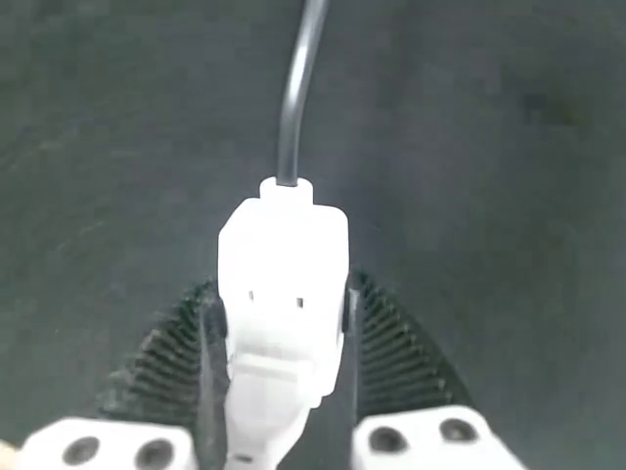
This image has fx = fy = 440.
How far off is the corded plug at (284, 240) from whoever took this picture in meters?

~0.115 metres

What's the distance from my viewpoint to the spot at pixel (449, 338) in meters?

~0.189 metres

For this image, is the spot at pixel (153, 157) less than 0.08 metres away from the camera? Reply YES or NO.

NO

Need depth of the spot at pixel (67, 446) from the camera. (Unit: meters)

~0.073 metres

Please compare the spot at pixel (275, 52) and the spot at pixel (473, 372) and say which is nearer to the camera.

The spot at pixel (275, 52)

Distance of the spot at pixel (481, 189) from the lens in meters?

~0.164 metres

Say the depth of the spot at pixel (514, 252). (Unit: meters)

~0.176 metres

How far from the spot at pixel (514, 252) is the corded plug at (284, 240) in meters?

~0.107 metres

